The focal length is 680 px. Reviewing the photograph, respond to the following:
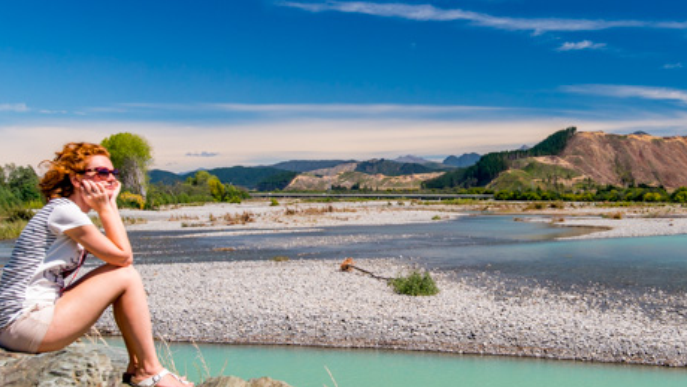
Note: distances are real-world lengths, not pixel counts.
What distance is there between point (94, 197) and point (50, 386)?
213 cm

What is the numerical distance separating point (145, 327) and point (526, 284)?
1878 cm

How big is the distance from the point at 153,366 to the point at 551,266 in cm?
2415

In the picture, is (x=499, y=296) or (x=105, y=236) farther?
(x=499, y=296)

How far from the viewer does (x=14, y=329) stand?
496 centimetres

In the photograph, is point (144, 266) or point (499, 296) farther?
point (144, 266)

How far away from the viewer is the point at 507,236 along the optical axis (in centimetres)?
4491

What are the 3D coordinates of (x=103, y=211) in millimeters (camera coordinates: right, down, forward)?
(-1702, 161, 5346)

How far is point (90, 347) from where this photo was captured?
163 inches

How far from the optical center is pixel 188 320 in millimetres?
17822

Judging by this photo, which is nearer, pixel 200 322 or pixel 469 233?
pixel 200 322

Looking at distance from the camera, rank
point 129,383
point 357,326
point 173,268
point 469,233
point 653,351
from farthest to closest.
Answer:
point 469,233, point 173,268, point 357,326, point 653,351, point 129,383

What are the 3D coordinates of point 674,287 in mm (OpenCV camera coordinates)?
(10727, 3026, 20471)

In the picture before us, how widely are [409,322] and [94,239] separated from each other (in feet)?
39.3

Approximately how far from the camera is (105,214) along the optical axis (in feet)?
17.5

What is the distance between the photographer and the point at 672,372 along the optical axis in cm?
1180

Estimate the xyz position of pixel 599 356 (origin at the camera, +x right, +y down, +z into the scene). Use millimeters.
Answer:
(5207, 3311, 12950)

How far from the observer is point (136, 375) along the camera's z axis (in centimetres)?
503

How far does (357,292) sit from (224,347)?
5976 mm

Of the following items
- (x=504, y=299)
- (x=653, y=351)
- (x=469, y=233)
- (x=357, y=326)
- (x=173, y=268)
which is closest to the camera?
(x=653, y=351)

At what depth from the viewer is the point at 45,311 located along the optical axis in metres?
5.02

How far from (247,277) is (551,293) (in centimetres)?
1101

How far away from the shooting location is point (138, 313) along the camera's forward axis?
5.11 meters
